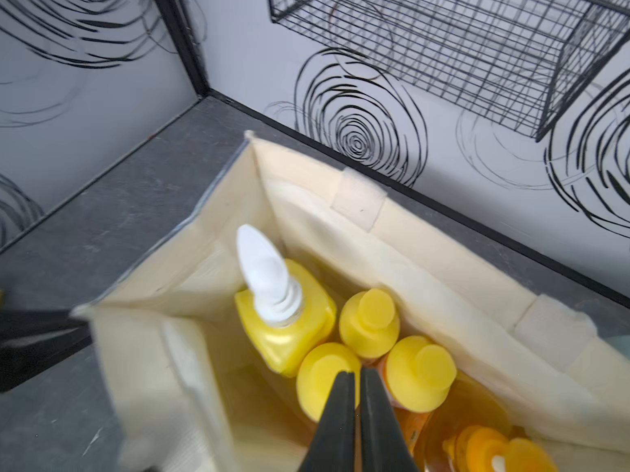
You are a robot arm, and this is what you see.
- Sweeping your eyes across from the left edge, would the bag at column 208, row 411 be seen after or before the midpoint?
- before
- With sorted(objs, key=lambda o: o.x), would the yellow cap at column 420, row 364 appear before or after a detection at the image's centre column?
- after
- If this photo were mirrored side-to-side, on which side of centre would the yellow cap at column 420, row 364 be: left or right?
- left
